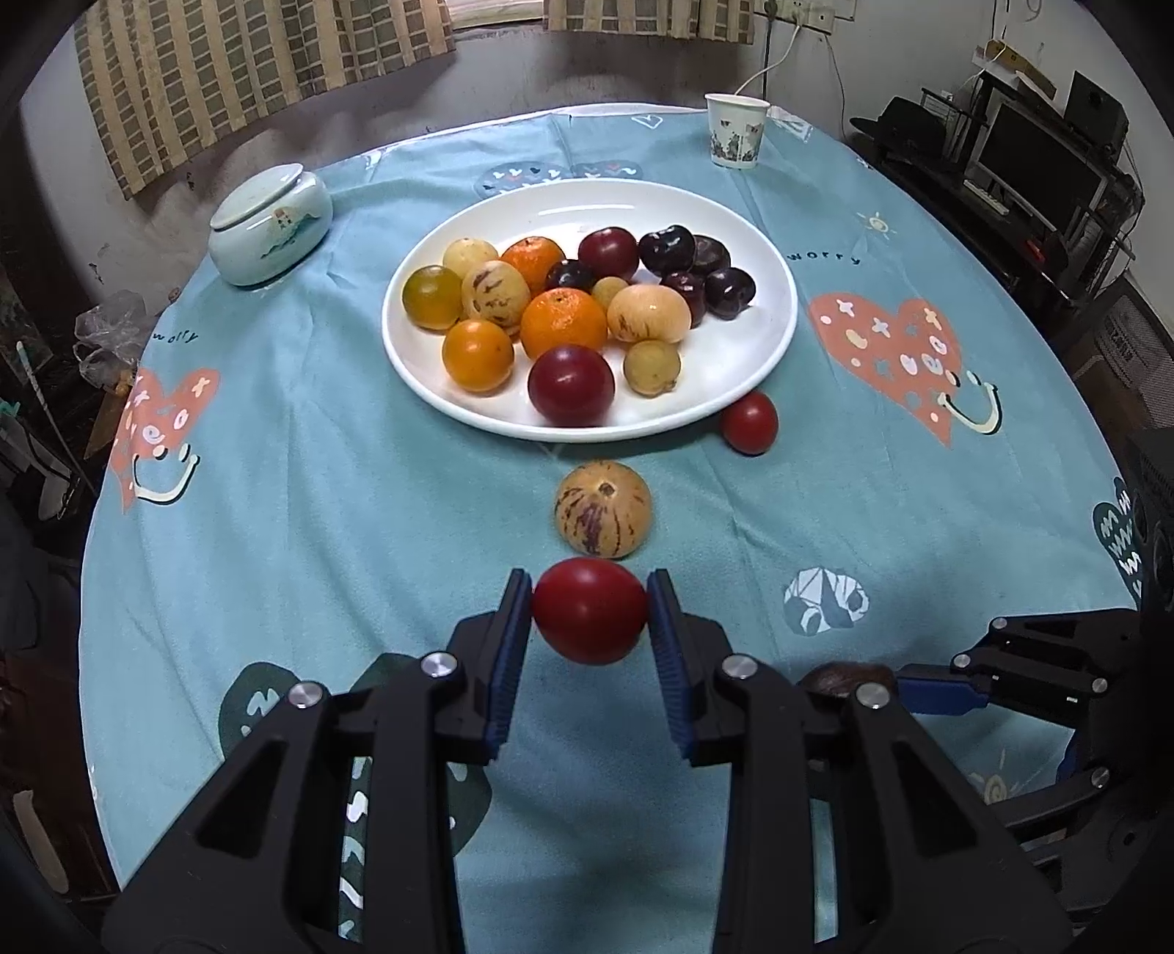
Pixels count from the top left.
one word, left or right: which side of the lidded ceramic jar is the red tomato seen at (589, 610) on in the picture?
Right.
is a 1 centimeter opening between the fingers too small for the red tomato seen at (589, 610)? (yes/no)
Yes.
How should the lidded ceramic jar seen at (270, 224) be displaced, using the camera's left/right, up/down and forward/back directions, so that it sits where the white plate seen at (764, 323) is? [centimeters]
38.2 centimeters right, 12.8 centimeters down, 3.8 centimeters back.
Which vertical direction in the frame gets the white plate seen at (764, 323) over to the red tomato seen at (589, 610)?
Down.
If the lidded ceramic jar is your reference, is the small loose tomato seen at (749, 423) up or down in this image?
Down.
To bring the lidded ceramic jar to the paper cup, should the robot move it toward the left or the right side of the image?
Right.
Locate the streaked yellow melon-like fruit seen at (604, 508) first; is the lidded ceramic jar on its left or right side in the image?
Left.
Would carrying the streaked yellow melon-like fruit seen at (604, 508) to the paper cup move it farther from the camera or closer to the camera?
Farther.
